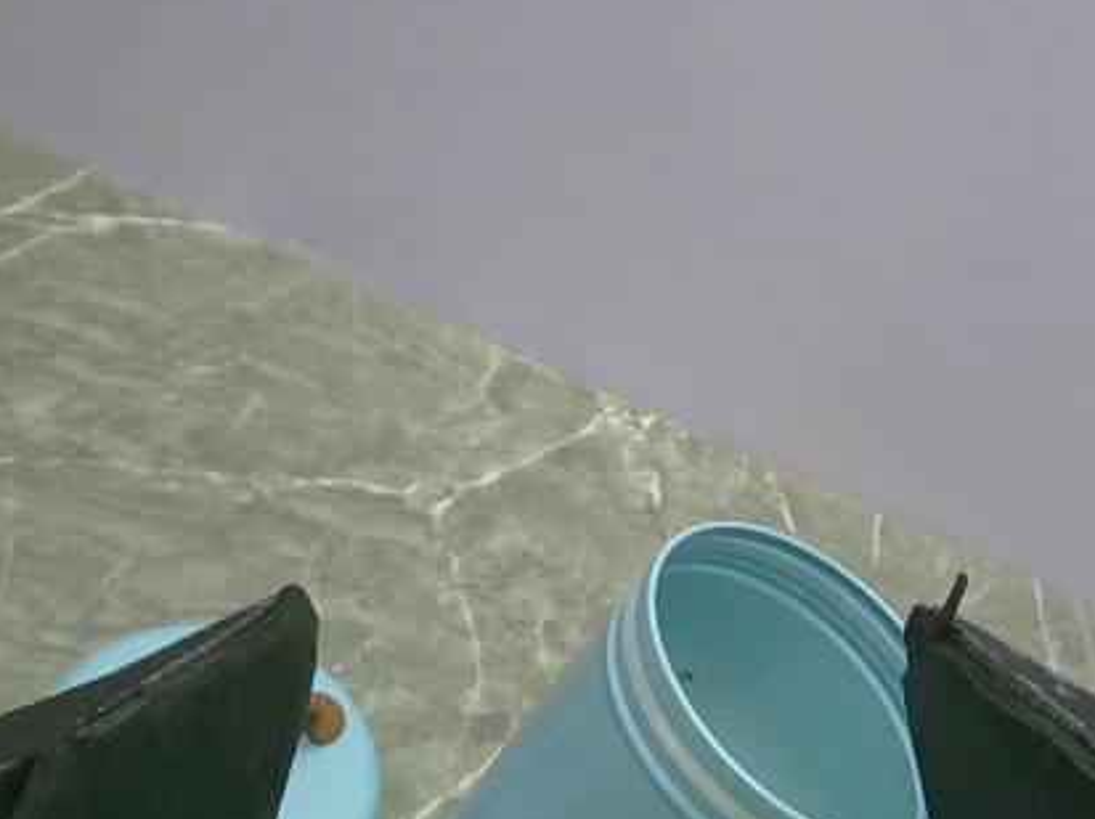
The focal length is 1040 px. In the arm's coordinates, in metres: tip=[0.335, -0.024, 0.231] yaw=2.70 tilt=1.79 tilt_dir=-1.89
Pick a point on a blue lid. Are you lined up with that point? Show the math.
Blue lid: pixel (308, 796)
Where the gripper would land, going straight down: below the image
Offset right in the image ≈ -0.005 m
Offset up in the image ≈ 0.096 m
Image right, in the arm's axes = (cos(yaw), sin(yaw)) = (cos(2.70), sin(2.70)) = (-0.904, 0.427)
Image up, in the arm's axes = (-sin(yaw), cos(yaw)) = (-0.427, -0.904)
Move = offset right × image right + offset up × image up = -0.005 × (-0.904, 0.427) + 0.096 × (-0.427, -0.904) = (-0.036, -0.089) m
New position = tip + move = (0.335, -0.024) + (-0.036, -0.089) = (0.299, -0.113) m
Length of the move = √((-0.036)² + (-0.089)²) = 0.096 m
Lined up (within 0.02 m)? 0.096 ≥ 0.02, so no
